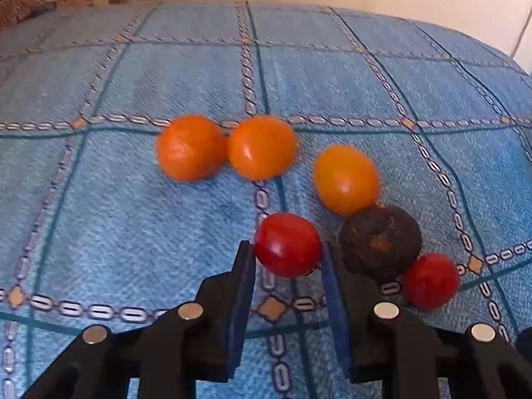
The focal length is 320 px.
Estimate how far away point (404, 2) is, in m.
0.967
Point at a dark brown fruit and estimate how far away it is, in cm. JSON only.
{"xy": [379, 242], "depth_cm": 14.4}
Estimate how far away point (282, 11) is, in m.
0.393
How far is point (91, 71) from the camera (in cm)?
23.0
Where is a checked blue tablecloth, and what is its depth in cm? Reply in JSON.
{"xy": [83, 189], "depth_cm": 15.6}
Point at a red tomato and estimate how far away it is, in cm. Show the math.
Location: (288, 245)
Opposite edges: (277, 276), (297, 215)
Span in pixels = √((297 - 277)² + (276 - 215)²) = 64 px
Real span ≈ 2.5 cm
Distance from the camera = focal length · real span / span in pixels = 320 · 2.5 / 64 = 12.5 cm
